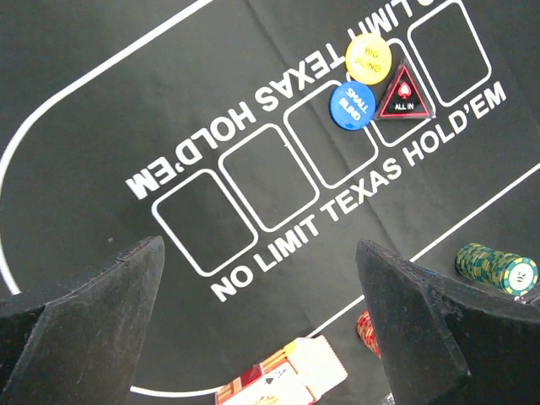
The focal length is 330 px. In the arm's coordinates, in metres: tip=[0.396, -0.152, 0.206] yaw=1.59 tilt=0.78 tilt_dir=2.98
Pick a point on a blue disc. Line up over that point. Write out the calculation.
Blue disc: pixel (353, 105)
Going straight down, the gripper lands at: (228, 201)
Gap right in the picture ≈ 0.127 m
Gap up in the picture ≈ 0.100 m
Picture right, in the arm's axes = (cos(yaw), sin(yaw)) = (cos(1.59), sin(1.59)) = (-0.019, 1.000)
Picture up, in the arm's axes = (-sin(yaw), cos(yaw)) = (-1.000, -0.019)
Move = gap right · picture right + gap up · picture up = 0.127 · (-0.019, 1.000) + 0.100 · (-1.000, -0.019) = (-0.102, 0.125) m
Goal = tip + move = (0.396, -0.152) + (-0.102, 0.125) = (0.294, -0.027) m
Length of the move = √((-0.102)² + 0.125²) = 0.161 m
Lined up before moving (within 0.02 m)? 0.161 ≥ 0.02, so no
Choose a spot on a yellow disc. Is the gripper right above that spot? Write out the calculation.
Yellow disc: pixel (368, 55)
Going straight down, the gripper lands at: (228, 201)
Gap right in the picture ≈ 0.141 m
Gap up in the picture ≈ 0.150 m
Picture right, in the arm's axes = (cos(yaw), sin(yaw)) = (cos(1.59), sin(1.59)) = (-0.019, 1.000)
Picture up, in the arm's axes = (-sin(yaw), cos(yaw)) = (-1.000, -0.019)
Move = gap right · picture right + gap up · picture up = 0.141 · (-0.019, 1.000) + 0.150 · (-1.000, -0.019) = (-0.153, 0.138) m
Goal = tip + move = (0.396, -0.152) + (-0.153, 0.138) = (0.243, -0.014) m
Length of the move = √((-0.153)² + 0.138²) = 0.206 m
Lined up (within 0.02 m)? 0.206 ≥ 0.02, so no
